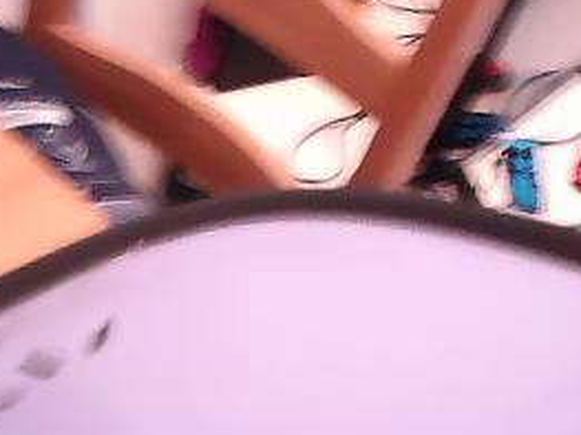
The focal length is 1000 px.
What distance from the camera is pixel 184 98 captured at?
81.3 centimetres

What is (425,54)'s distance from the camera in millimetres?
675

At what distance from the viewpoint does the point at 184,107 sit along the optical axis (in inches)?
31.94

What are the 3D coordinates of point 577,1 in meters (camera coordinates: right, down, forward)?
(0.434, -0.326, 1.571)

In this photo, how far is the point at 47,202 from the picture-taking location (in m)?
0.561

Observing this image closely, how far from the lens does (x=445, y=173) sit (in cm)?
123.0

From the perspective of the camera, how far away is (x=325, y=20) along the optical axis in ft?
2.352

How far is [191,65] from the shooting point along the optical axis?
127.9cm

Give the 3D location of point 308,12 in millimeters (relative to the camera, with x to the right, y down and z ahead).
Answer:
(12, -145, 724)

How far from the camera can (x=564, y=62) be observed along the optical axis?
4.742ft

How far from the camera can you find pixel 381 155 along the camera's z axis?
0.727 meters
